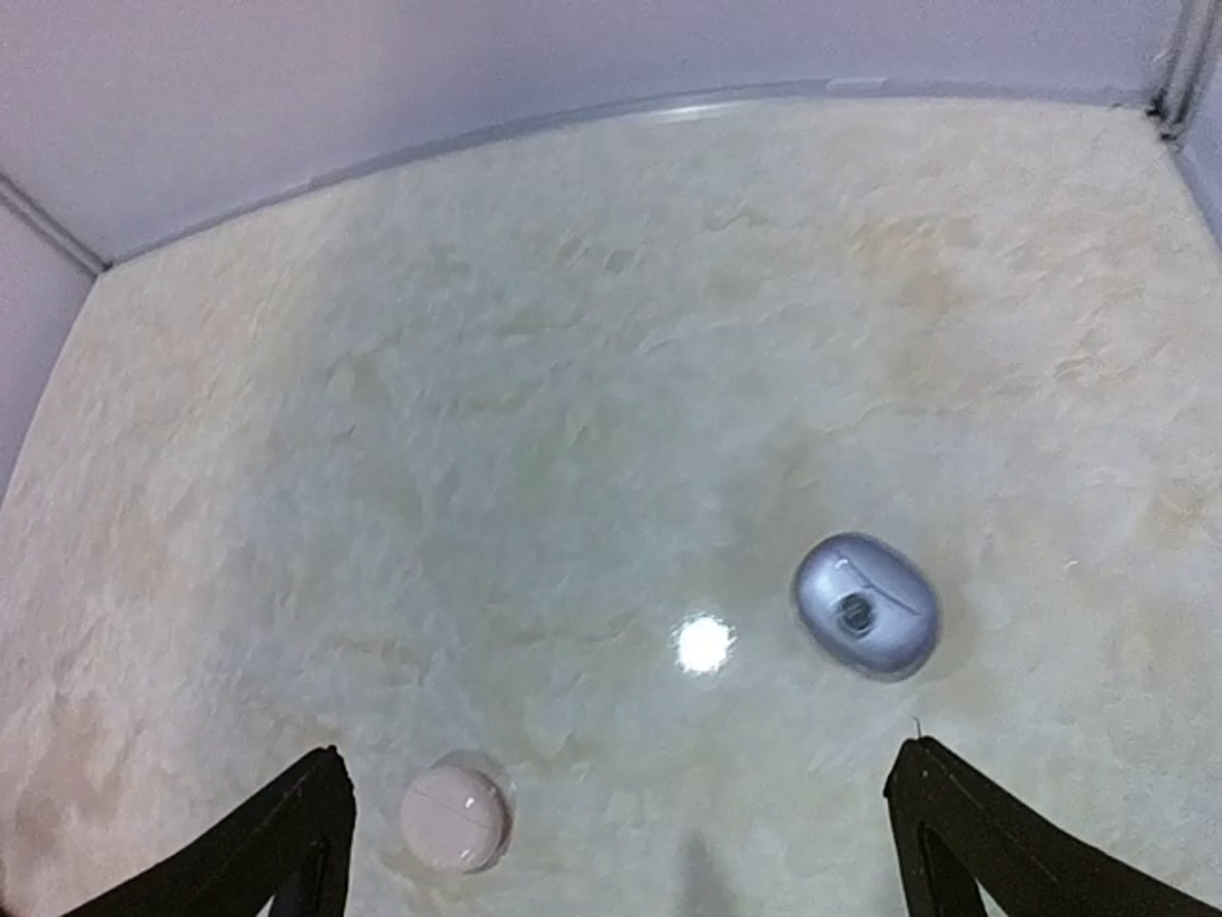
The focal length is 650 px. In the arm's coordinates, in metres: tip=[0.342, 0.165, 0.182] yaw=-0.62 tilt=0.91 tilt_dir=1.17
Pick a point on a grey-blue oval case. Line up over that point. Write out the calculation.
Grey-blue oval case: at (865, 606)
Spot straight below the gripper: (737, 757)
Error right in the image ≈ 0.056 m
Error up in the image ≈ 0.054 m
Image right, in the arm's axes = (cos(yaw), sin(yaw)) = (cos(-0.62), sin(-0.62)) = (0.814, -0.581)
Image up, in the arm's axes = (-sin(yaw), cos(yaw)) = (0.581, 0.814)
Move = error right * image right + error up * image up = 0.056 * (0.814, -0.581) + 0.054 * (0.581, 0.814) = (0.077, 0.011) m
Goal = tip + move = (0.342, 0.165) + (0.077, 0.011) = (0.419, 0.176) m
Distance to move = sqrt(0.077^2 + 0.011^2) = 0.078 m
Lined up before moving (within 0.02 m)? 0.078 >= 0.02, so no
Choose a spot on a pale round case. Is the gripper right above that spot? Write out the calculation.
Pale round case: at (455, 818)
Spot straight below the gripper: (737, 757)
Error right in the image ≈ -0.130 m
Error up in the image ≈ -0.030 m
Image right, in the arm's axes = (cos(yaw), sin(yaw)) = (cos(-0.62), sin(-0.62)) = (0.814, -0.581)
Image up, in the arm's axes = (-sin(yaw), cos(yaw)) = (0.581, 0.814)
Move = error right * image right + error up * image up = -0.130 * (0.814, -0.581) + (-0.030) * (0.581, 0.814) = (-0.123, 0.051) m
Goal = tip + move = (0.342, 0.165) + (-0.123, 0.051) = (0.219, 0.216) m
Distance to move = sqrt((-0.123)^2 + 0.051^2) = 0.133 m
Lined up (within 0.02 m)? 0.133 >= 0.02, so no
